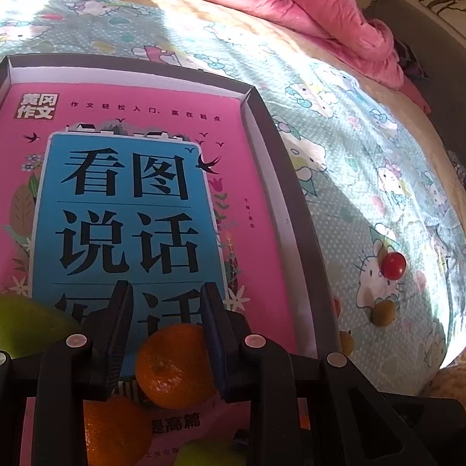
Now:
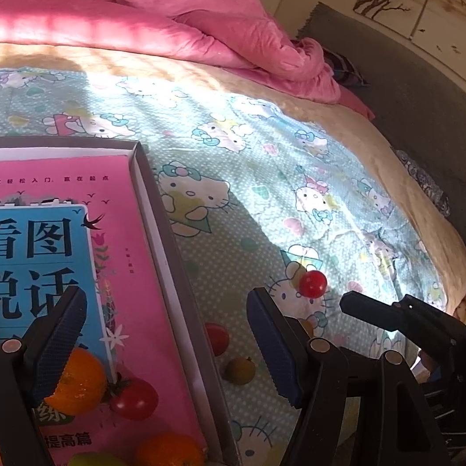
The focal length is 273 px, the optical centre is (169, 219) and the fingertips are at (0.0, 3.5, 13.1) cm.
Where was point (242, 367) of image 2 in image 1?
[347, 339]
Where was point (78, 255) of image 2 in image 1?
[195, 200]
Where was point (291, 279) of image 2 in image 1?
[376, 257]
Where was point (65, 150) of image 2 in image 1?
[170, 81]
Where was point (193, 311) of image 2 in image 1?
[321, 277]
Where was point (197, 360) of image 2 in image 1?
[318, 332]
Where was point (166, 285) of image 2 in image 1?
[285, 247]
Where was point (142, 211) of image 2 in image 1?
[257, 161]
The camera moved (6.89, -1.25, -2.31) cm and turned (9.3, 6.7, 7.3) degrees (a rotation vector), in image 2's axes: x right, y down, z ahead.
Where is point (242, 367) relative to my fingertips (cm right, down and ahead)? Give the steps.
In image 1: (347, 339)
Lens distortion: too large to triangulate
Depth ≈ 17.8 cm
Right of the camera ≈ 5.5 cm
Down from the camera ≈ 11.2 cm
From the fingertips = (right, down, depth) − fingertips = (5.5, 11.2, 17.8) − (0.0, 3.5, 13.1) = (5.5, 7.7, 4.7) cm
Would the fingertips close on that exact spot? no
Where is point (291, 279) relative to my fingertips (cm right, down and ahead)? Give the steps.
In image 1: (376, 257)
Lens distortion: too large to triangulate
Depth ≈ 26.8 cm
Right of the camera ≈ 13.1 cm
Down from the camera ≈ 6.5 cm
From the fingertips = (right, down, depth) − fingertips = (13.1, 6.5, 26.8) − (0.0, 3.5, 13.1) = (13.1, 3.0, 13.7) cm
Would the fingertips close on that exact spot? no
